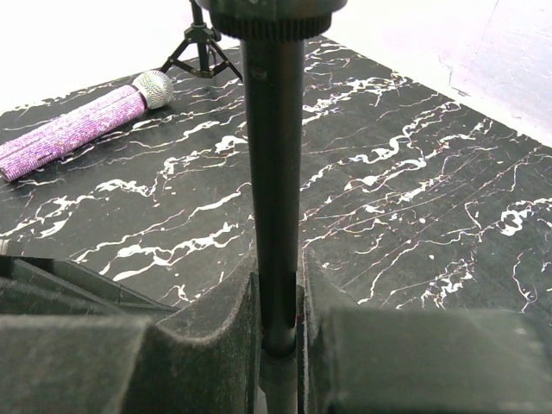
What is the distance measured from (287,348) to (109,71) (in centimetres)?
62.5

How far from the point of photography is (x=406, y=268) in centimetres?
34.6

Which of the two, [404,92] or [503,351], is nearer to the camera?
[503,351]

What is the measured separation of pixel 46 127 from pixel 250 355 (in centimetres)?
46.8

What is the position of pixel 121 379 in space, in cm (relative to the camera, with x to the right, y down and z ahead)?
(-1.3, 1.5, 3.3)

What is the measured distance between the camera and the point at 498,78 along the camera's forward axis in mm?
525

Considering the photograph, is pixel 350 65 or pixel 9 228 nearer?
pixel 9 228

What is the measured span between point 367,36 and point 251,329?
28.11 inches

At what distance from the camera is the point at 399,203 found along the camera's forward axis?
1.339ft

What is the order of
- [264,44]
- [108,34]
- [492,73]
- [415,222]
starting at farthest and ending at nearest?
1. [108,34]
2. [492,73]
3. [415,222]
4. [264,44]

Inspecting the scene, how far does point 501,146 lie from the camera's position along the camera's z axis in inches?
19.10

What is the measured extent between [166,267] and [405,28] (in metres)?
0.550

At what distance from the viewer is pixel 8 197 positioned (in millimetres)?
423

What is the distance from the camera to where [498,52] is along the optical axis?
1.685ft

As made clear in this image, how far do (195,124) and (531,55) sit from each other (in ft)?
1.530

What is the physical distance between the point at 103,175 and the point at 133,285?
0.555ft

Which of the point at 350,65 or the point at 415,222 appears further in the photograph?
the point at 350,65

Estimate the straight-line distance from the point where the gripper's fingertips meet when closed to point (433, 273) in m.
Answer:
0.245

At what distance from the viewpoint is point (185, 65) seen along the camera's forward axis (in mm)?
578

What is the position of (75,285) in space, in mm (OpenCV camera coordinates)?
(-78, 31, 151)

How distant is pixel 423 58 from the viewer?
24.16 inches

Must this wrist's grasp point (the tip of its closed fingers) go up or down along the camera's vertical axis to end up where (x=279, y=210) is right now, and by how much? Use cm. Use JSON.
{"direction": "up", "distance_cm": 1.8}

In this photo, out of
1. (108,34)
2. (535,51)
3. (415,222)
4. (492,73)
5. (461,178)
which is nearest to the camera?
(415,222)

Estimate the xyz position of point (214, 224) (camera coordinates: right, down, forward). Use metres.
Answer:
(-0.063, 0.018, 0.390)

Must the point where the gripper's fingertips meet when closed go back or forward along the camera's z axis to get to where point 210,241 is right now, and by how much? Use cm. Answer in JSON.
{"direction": "forward", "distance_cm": 22.5}

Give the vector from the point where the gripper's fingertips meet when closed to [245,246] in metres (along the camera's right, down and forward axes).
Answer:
(-0.032, 0.019, 0.220)

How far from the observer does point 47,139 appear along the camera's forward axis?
0.449 meters
